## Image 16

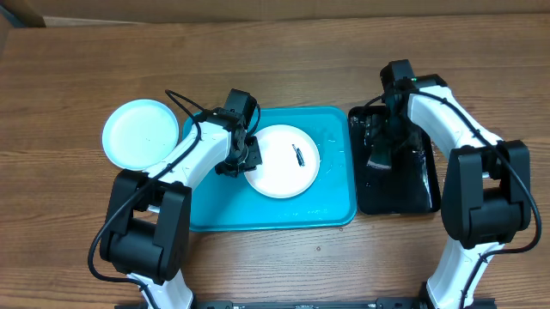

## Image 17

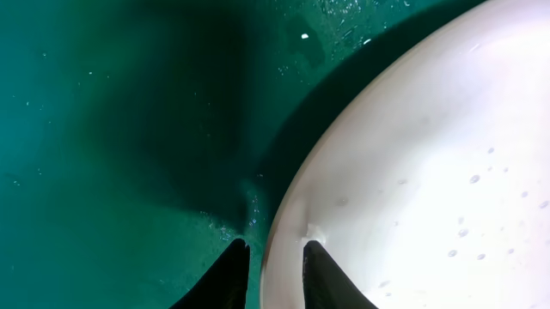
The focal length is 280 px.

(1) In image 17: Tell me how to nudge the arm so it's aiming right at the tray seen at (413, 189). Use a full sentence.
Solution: The sideways and vertical offset from the gripper's axis to the tray seen at (413, 189) is 5.1 cm to the right and 1.6 cm up.
